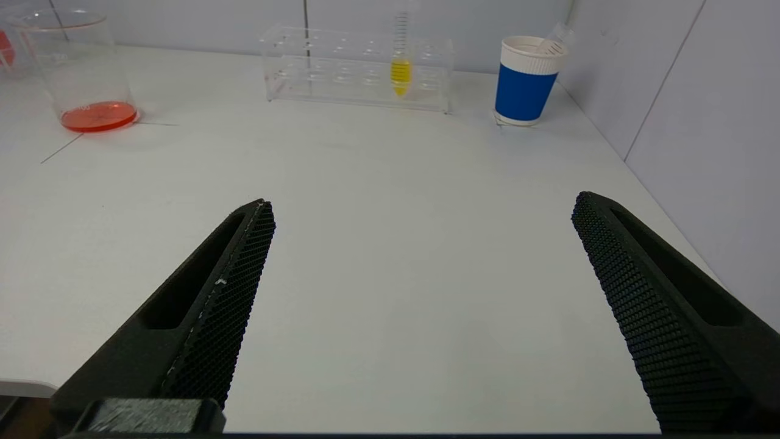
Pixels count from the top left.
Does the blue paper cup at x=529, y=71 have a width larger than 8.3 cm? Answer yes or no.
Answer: No
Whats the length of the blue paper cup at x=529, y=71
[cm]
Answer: 11.1
